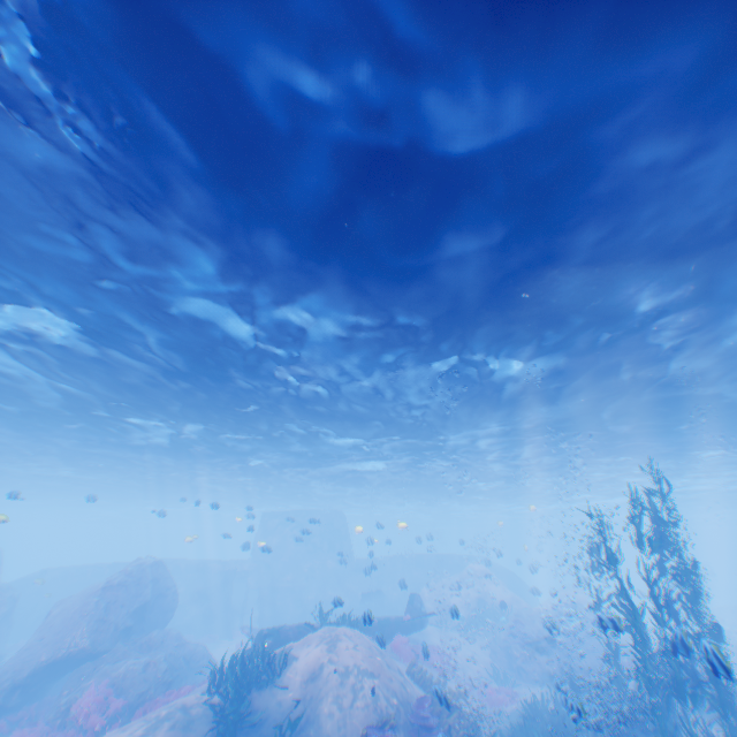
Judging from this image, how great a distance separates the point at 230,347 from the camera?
13008 mm

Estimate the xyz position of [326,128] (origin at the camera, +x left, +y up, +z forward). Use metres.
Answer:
(0.72, 4.14, 6.35)

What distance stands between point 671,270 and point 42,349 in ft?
65.4

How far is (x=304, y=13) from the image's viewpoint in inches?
197

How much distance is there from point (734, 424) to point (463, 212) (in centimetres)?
2224

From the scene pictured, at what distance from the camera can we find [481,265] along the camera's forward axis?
9.28 metres

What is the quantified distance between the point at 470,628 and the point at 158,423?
2549 centimetres

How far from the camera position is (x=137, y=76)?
18.7ft

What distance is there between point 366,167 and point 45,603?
43.4 metres

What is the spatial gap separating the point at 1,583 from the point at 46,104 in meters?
31.9

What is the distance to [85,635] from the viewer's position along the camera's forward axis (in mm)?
16750

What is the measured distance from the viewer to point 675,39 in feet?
17.2

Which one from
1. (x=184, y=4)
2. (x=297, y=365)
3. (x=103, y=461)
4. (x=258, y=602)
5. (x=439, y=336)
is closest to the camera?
(x=184, y=4)

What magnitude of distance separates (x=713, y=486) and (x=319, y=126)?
48.6 m

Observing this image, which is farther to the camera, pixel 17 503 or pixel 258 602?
pixel 17 503

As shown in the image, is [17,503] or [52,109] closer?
[52,109]

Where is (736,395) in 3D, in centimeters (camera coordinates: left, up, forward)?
(-1637, -120, 1639)

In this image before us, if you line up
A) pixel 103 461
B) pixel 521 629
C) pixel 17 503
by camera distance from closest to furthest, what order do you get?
pixel 521 629 → pixel 103 461 → pixel 17 503

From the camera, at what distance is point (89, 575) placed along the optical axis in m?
33.2

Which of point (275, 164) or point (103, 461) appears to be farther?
point (103, 461)

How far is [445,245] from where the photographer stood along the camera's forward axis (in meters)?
8.71

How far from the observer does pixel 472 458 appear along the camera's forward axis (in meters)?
27.2

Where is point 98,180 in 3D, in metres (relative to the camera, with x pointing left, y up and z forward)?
(5.32, 3.71, 7.27)
